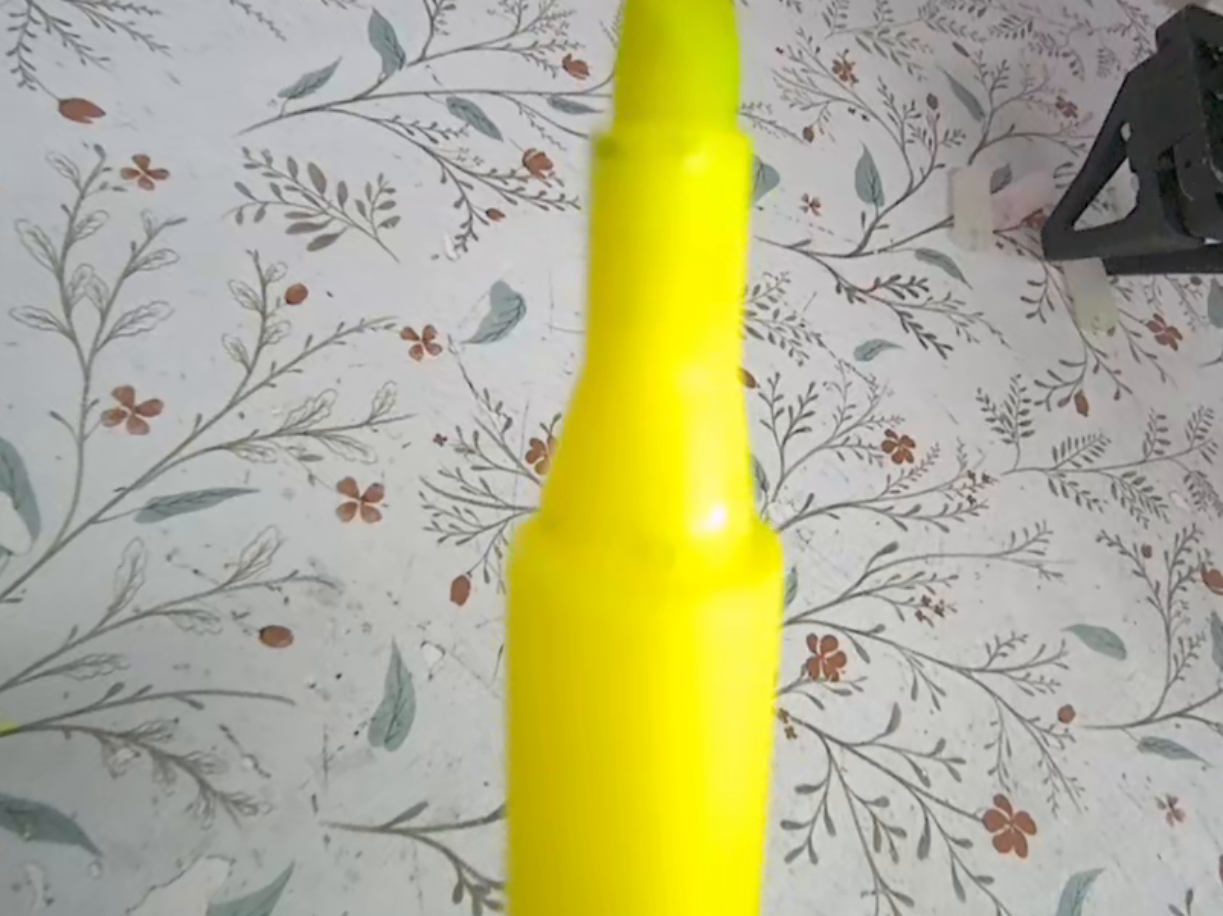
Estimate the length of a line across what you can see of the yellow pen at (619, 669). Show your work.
Physical size: about 1.5 cm
Endpoints: (508, 667), (780, 673)
Apparent size = sqrt((780 - 508)^2 + (673 - 667)^2) = 272 px
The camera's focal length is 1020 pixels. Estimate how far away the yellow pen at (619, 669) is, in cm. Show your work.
Distance from the camera = focal length * physical size / apparent size = 1020 * 1.5 / 272 = 5.6 cm
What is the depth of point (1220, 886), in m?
0.334
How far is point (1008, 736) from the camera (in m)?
0.329
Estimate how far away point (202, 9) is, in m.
0.339
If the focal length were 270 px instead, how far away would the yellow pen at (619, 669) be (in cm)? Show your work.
Distance from the camera = focal length * physical size / apparent size = 270 * 1.5 / 272 = 1.5 cm
